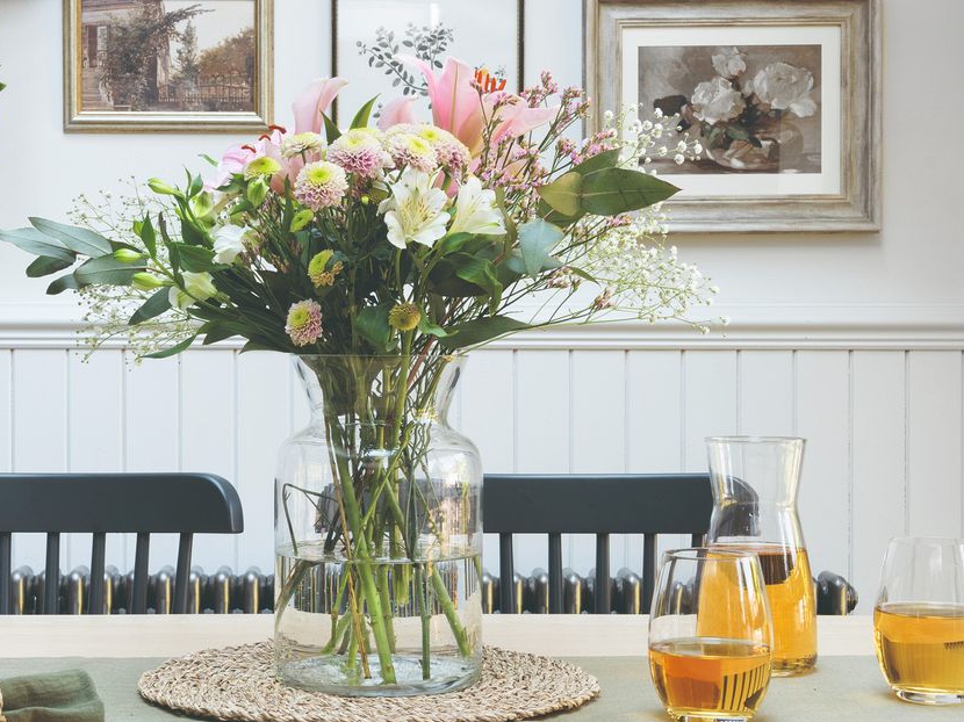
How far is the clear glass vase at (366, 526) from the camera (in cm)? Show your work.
Endpoints: (375, 359), (372, 695)
Real size ≈ 23.2 cm
Size in pixels = √((375 − 372)² + (695 − 359)²) = 336 px
Focal length ≈ 1200 px
Depth = focal length × real size ÷ size in pixels = 1200 × 23.2 ÷ 336 = 82.9 cm
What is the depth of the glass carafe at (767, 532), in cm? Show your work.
Endpoints: (755, 436), (773, 674)
Real size ≈ 17.9 cm
Size in pixels = √((773 − 755)² + (674 − 436)²) = 239 px
Depth = focal length × real size ÷ size in pixels = 1200 × 17.9 ÷ 239 = 89.9 cm
